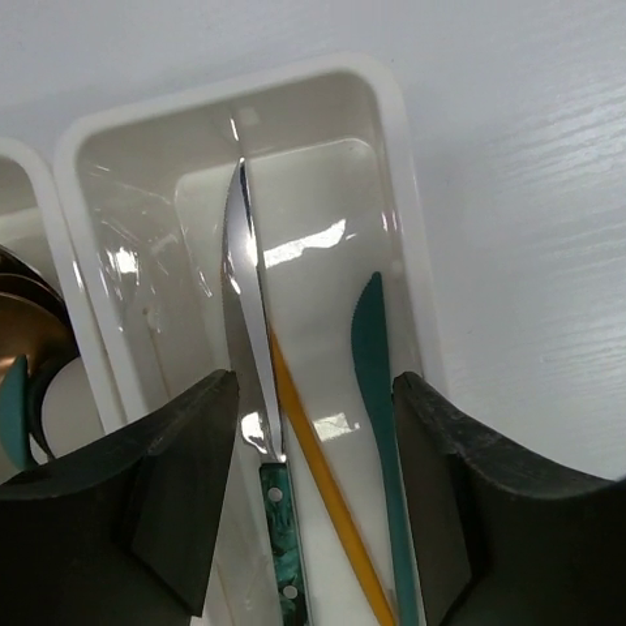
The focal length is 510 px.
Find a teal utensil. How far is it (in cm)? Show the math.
Pixel: (14, 411)
Endpoints: (10, 368), (14, 463)
Span in pixels = √((14 − 10)² + (463 − 368)²) = 95 px
Actual span ≈ 3.5 cm
Depth = focal length × actual span ÷ span in pixels = 510 × 3.5 ÷ 95 = 18.8 cm
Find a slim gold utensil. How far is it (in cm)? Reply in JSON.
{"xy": [311, 457], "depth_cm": 21.2}
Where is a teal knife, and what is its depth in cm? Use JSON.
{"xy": [372, 352], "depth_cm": 20.3}
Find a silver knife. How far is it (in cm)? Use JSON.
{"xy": [249, 287], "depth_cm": 20.3}
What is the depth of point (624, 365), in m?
0.197
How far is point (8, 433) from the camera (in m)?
0.184
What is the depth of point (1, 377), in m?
0.198
